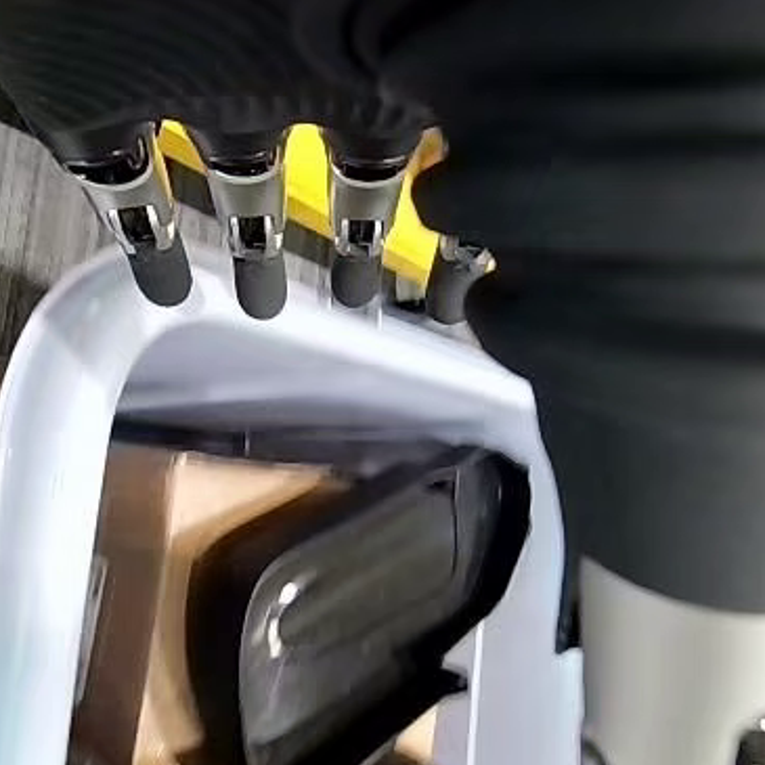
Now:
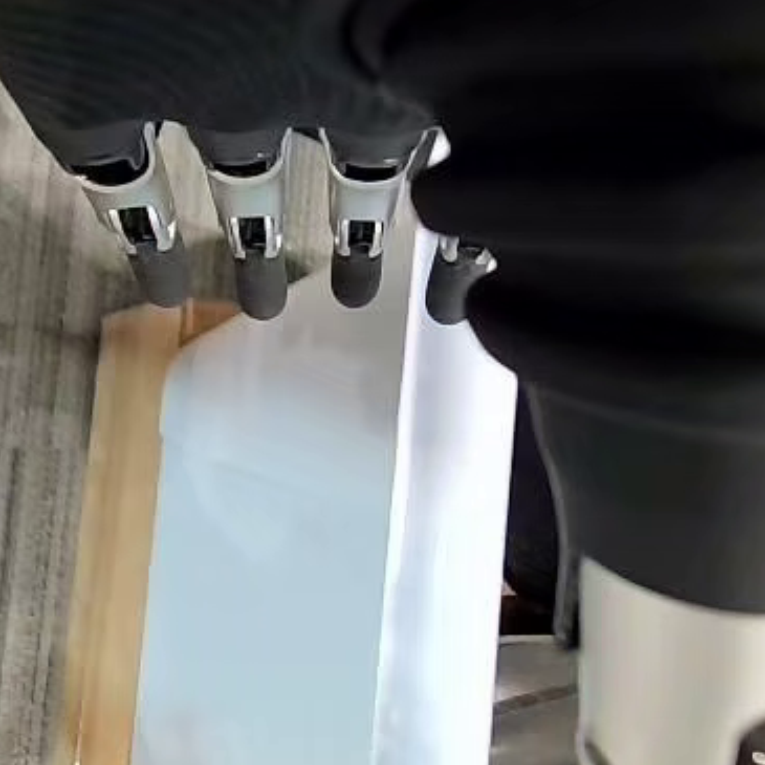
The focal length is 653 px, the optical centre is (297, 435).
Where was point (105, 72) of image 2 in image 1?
on the gripper
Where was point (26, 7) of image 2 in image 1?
on the gripper
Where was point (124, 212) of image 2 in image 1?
on the gripper
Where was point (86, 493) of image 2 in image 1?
out of view
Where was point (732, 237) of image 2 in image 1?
on the gripper
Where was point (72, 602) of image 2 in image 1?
out of view
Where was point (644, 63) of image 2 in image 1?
on the gripper
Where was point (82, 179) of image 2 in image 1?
on the gripper
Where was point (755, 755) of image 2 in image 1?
on the gripper
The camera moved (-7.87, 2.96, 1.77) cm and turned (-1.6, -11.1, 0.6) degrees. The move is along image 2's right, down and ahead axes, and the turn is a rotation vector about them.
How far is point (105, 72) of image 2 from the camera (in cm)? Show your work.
In image 1: it moves with the camera, so can't triangulate
Estimated depth: about 7.6 cm
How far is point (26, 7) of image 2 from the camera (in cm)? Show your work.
In image 1: it moves with the camera, so can't triangulate
Estimated depth: about 6.7 cm
